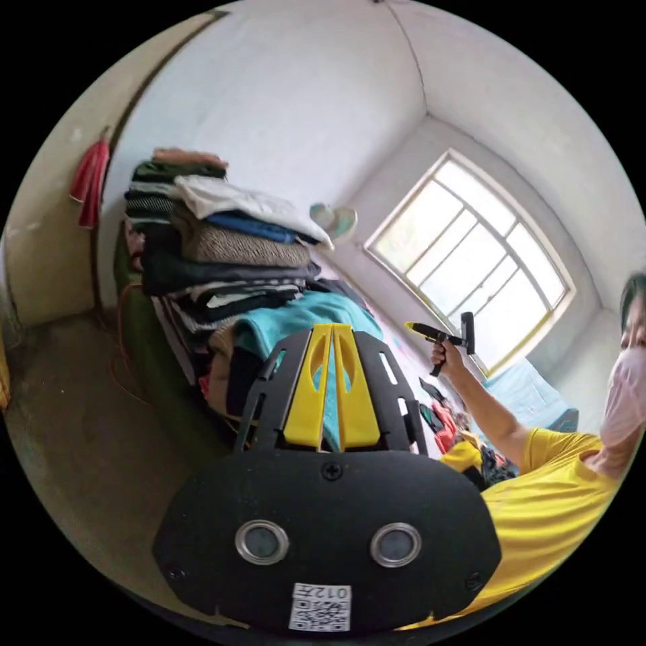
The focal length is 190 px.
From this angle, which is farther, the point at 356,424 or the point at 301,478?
the point at 356,424

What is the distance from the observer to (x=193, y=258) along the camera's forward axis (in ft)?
1.095

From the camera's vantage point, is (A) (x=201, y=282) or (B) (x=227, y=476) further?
(A) (x=201, y=282)

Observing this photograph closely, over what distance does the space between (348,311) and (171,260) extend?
1.608 ft

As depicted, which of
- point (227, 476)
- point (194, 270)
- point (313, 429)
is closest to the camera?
point (227, 476)

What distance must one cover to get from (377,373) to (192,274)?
426 mm

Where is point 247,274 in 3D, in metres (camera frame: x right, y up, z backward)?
(-0.201, 0.142, -0.455)

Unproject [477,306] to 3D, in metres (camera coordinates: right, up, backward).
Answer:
(2.039, 0.300, -2.037)

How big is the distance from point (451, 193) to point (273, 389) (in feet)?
9.673

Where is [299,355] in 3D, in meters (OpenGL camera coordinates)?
(-0.013, -0.014, -0.095)

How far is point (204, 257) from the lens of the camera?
345 millimetres

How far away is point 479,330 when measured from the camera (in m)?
2.095

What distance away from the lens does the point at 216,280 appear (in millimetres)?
393

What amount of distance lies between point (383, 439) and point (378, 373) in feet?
0.105

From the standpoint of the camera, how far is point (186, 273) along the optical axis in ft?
1.088

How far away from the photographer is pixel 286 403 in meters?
0.073

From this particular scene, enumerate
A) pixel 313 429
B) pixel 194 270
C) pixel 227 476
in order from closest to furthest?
pixel 227 476 < pixel 313 429 < pixel 194 270

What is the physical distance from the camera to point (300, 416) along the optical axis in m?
0.069

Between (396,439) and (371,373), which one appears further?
(371,373)

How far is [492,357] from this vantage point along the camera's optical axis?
2.066 m

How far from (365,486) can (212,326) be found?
1.604 ft

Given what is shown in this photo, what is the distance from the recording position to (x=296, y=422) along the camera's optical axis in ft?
0.221

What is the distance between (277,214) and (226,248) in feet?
0.471
